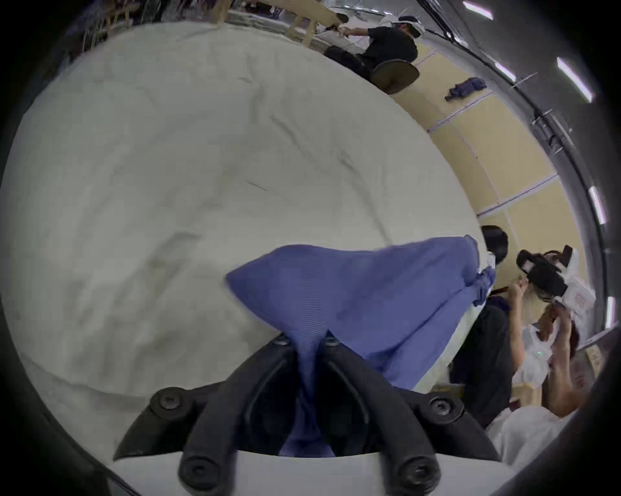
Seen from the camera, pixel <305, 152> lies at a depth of 20.1 cm.
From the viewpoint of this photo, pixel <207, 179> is 13.2 cm away.
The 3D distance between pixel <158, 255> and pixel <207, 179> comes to 7.4 cm.
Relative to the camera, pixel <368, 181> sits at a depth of 24.7 cm.
